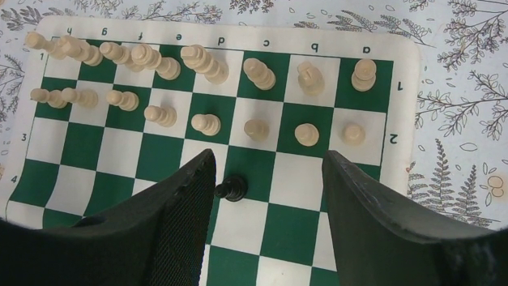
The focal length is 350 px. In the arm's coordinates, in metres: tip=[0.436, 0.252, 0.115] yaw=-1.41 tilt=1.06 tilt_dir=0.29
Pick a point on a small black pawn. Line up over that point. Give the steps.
Small black pawn: pixel (231, 190)
Going straight down, the gripper lands at: (304, 165)
Error right in the picture ~ -0.049 m
Error up in the picture ~ -0.017 m
Picture right, in the arm's axes = (cos(yaw), sin(yaw)) = (cos(-1.41), sin(-1.41)) = (0.160, -0.987)
Picture up, in the arm's axes = (-sin(yaw), cos(yaw)) = (0.987, 0.160)
Move = error right * picture right + error up * picture up = -0.049 * (0.160, -0.987) + (-0.017) * (0.987, 0.160) = (-0.025, 0.046) m
New position = tip + move = (0.436, 0.252) + (-0.025, 0.046) = (0.411, 0.298) m
Length of the move = sqrt((-0.025)**2 + 0.046**2) = 0.052 m
Lined up before moving (within 0.02 m)? 0.052 >= 0.02, so no
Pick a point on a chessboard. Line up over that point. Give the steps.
Chessboard: pixel (90, 154)
Going straight down, the gripper lands at: (304, 165)
Error right in the picture ~ -0.180 m
Error up in the picture ~ 0.011 m
Picture right, in the arm's axes = (cos(yaw), sin(yaw)) = (cos(-1.41), sin(-1.41)) = (0.160, -0.987)
Picture up, in the arm's axes = (-sin(yaw), cos(yaw)) = (0.987, 0.160)
Move = error right * picture right + error up * picture up = -0.180 * (0.160, -0.987) + 0.011 * (0.987, 0.160) = (-0.018, 0.179) m
New position = tip + move = (0.436, 0.252) + (-0.018, 0.179) = (0.418, 0.431) m
Length of the move = sqrt((-0.018)**2 + 0.179**2) = 0.180 m
Lined up before moving (within 0.02 m)? 0.180 >= 0.02, so no
